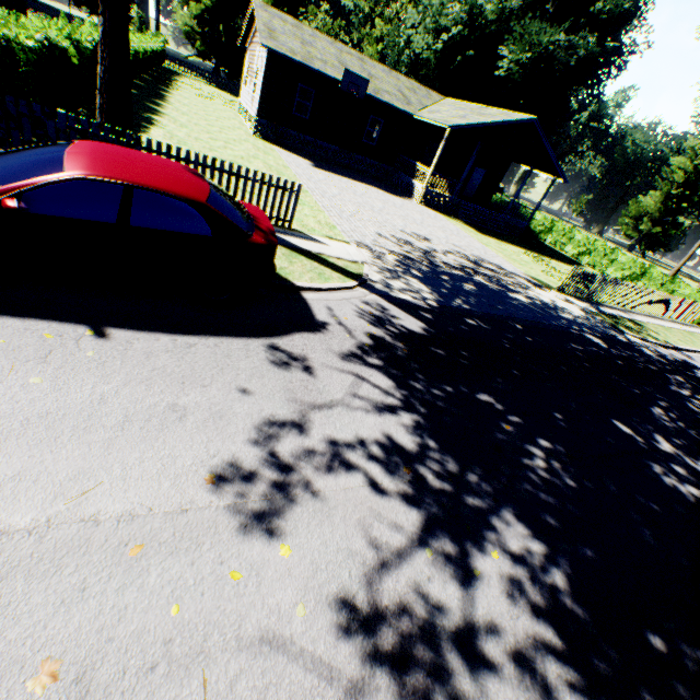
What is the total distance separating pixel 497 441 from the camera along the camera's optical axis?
17.6ft

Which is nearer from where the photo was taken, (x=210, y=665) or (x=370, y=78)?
(x=210, y=665)

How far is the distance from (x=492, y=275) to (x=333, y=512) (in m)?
13.0

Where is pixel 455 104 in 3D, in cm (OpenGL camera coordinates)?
(791, 1841, -2623)

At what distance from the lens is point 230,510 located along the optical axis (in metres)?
3.20

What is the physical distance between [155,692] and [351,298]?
656 centimetres

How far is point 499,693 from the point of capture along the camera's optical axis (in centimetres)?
278

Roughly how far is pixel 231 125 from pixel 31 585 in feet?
86.7

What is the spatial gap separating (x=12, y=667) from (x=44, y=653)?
14 centimetres

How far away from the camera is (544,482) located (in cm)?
498

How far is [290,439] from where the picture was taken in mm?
4078

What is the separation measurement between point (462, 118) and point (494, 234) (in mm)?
7410

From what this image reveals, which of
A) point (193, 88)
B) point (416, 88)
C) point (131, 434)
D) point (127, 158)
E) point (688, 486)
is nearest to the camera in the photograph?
point (131, 434)

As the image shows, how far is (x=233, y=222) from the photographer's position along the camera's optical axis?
17.3 feet

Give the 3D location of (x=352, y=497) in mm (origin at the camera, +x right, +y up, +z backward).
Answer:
(29, -1575, -3746)

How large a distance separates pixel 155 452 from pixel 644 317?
72.6ft

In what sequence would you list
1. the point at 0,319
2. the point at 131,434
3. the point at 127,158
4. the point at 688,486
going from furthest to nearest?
the point at 688,486
the point at 127,158
the point at 0,319
the point at 131,434

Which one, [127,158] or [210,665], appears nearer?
[210,665]

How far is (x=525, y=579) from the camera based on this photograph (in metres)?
3.67

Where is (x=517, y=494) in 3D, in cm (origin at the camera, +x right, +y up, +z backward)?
(221, -191, -461)

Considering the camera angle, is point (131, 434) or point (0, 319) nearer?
point (131, 434)

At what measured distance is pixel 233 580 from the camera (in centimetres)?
278

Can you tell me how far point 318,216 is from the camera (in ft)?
40.3
